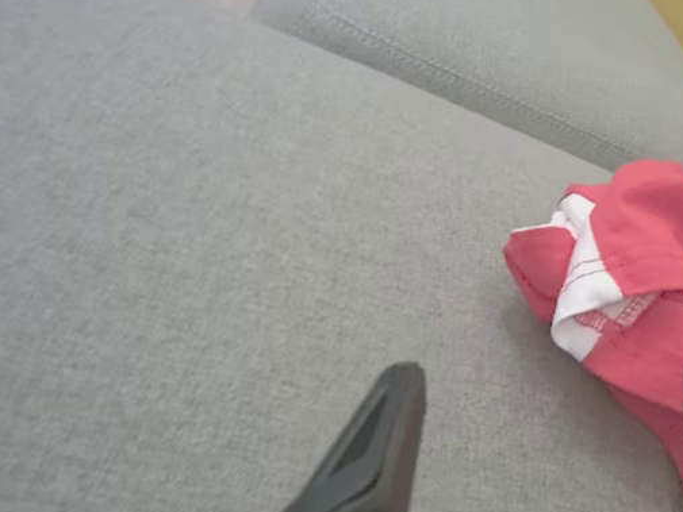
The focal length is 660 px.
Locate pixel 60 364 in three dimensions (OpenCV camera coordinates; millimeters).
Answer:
(-70, 29, 195)

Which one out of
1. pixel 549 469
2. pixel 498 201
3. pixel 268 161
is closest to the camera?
pixel 549 469

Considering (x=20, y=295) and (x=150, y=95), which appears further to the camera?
(x=150, y=95)

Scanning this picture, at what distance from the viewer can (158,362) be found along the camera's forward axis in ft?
0.66

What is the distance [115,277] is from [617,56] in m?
0.61

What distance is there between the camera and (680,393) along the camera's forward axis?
191 mm

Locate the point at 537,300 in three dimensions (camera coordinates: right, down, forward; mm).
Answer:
(72, 16, 242)

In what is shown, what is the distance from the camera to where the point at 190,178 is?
26.6cm

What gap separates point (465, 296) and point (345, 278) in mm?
47

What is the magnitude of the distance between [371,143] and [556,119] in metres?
0.30

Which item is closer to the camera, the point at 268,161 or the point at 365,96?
the point at 268,161

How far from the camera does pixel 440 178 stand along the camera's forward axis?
323mm

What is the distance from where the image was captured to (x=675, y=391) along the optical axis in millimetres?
192

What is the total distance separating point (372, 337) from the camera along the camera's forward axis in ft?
0.75

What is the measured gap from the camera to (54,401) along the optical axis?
7.36 inches

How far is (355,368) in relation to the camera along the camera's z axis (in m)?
0.22

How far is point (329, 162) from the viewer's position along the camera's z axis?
30.3 centimetres

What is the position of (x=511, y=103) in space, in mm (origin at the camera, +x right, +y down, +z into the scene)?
(143, -133, 569)

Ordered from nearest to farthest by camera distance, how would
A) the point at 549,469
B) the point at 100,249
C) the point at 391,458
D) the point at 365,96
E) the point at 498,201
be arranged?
the point at 391,458 < the point at 549,469 < the point at 100,249 < the point at 498,201 < the point at 365,96

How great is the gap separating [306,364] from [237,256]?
4.9cm

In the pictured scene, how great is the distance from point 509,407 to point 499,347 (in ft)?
0.09

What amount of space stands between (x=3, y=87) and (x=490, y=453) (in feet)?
0.70

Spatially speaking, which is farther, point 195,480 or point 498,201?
point 498,201
